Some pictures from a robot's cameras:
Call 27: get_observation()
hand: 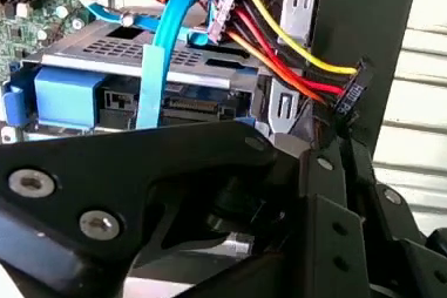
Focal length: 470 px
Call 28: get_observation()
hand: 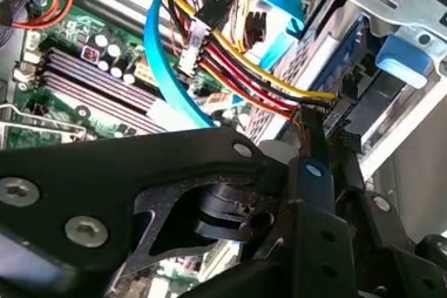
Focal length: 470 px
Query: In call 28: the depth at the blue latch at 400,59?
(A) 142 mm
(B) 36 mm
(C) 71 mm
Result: (A) 142 mm
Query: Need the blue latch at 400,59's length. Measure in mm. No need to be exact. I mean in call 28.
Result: 17 mm
